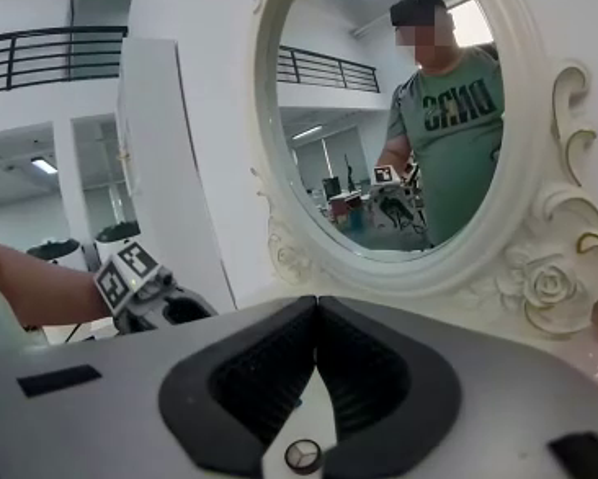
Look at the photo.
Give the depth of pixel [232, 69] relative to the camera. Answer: 22.3 inches
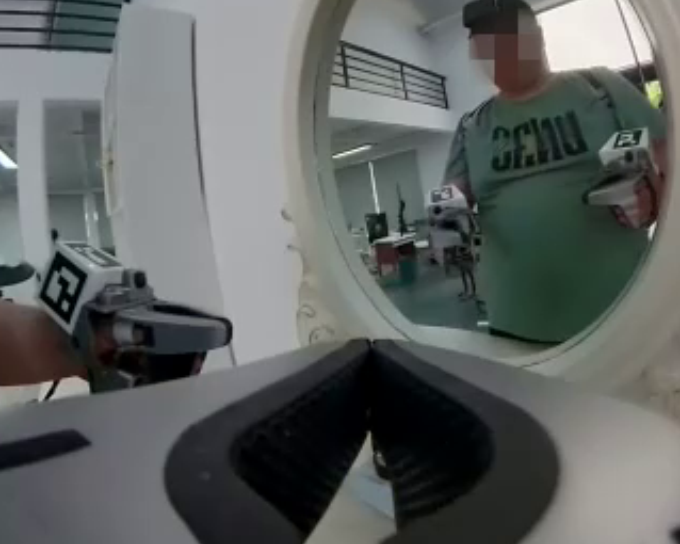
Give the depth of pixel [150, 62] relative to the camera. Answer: 32.6 inches
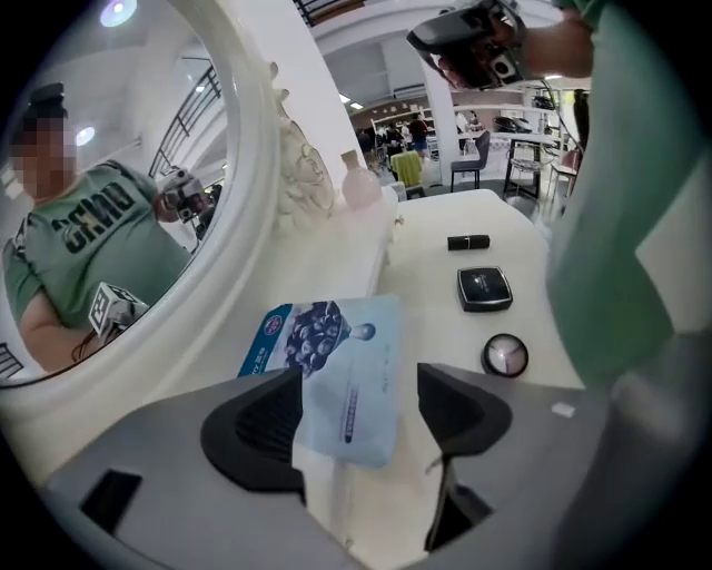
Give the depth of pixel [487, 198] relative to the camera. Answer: 14.1 inches
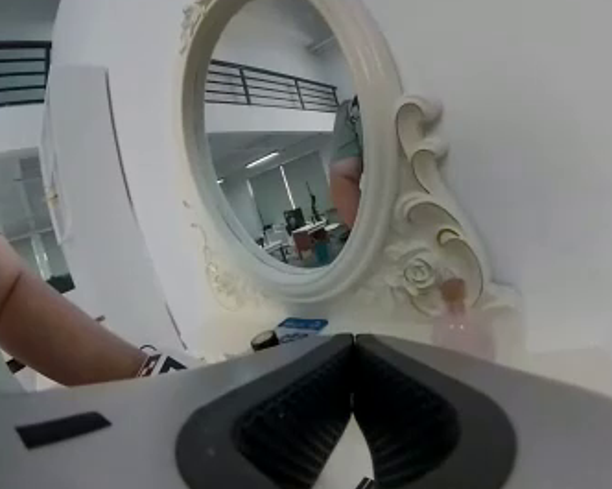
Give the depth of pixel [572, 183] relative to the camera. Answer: 9.2 inches
